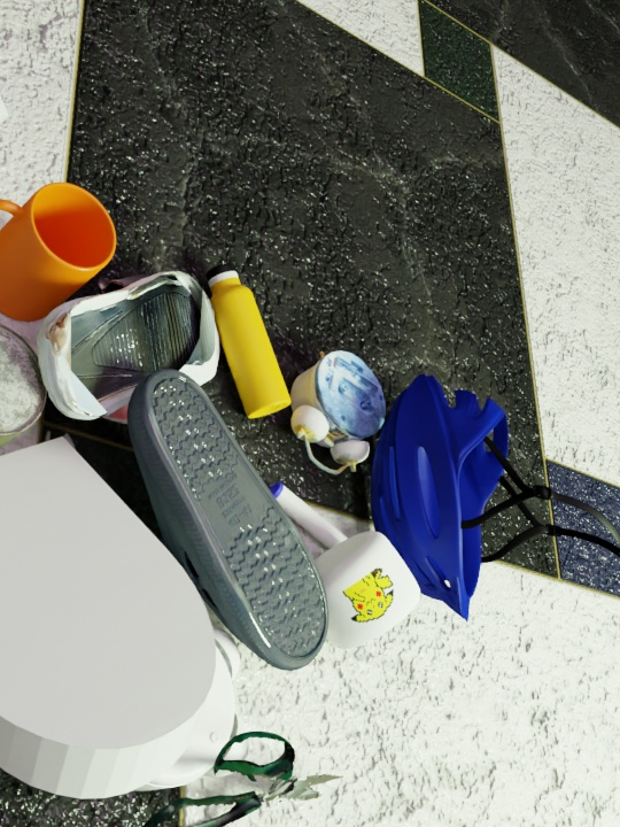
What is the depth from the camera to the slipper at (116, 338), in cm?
87.6
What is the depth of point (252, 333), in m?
0.964
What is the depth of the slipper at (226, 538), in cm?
84.7
